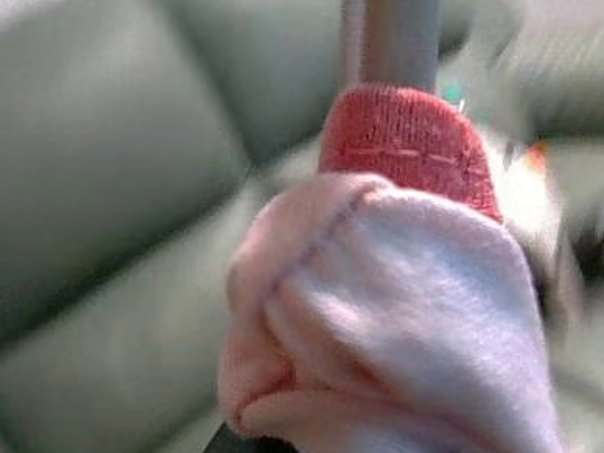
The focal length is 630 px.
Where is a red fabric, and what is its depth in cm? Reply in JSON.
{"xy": [405, 134], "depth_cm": 7.5}
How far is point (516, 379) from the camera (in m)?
0.063
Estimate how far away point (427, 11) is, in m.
0.081
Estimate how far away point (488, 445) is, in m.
0.062
